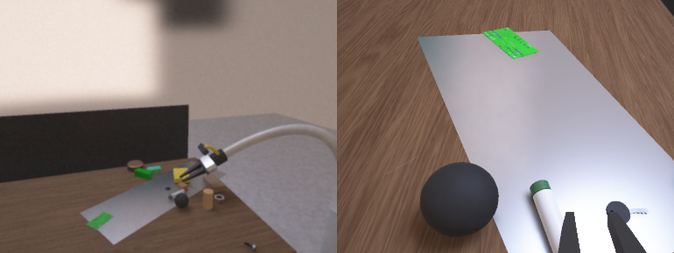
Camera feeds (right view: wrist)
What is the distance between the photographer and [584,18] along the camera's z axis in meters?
0.540

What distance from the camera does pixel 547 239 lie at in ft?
0.648

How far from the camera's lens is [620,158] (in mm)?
264

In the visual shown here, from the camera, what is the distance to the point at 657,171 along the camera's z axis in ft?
0.828

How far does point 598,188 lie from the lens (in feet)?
0.770

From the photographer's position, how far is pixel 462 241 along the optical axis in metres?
0.198

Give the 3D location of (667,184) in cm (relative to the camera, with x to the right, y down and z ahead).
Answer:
(18.7, 6.7, 24.1)

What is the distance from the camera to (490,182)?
0.184m

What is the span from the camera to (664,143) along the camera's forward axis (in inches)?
11.32

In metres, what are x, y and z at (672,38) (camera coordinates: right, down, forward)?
(0.397, -0.206, 0.526)

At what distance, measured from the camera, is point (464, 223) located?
0.549 ft
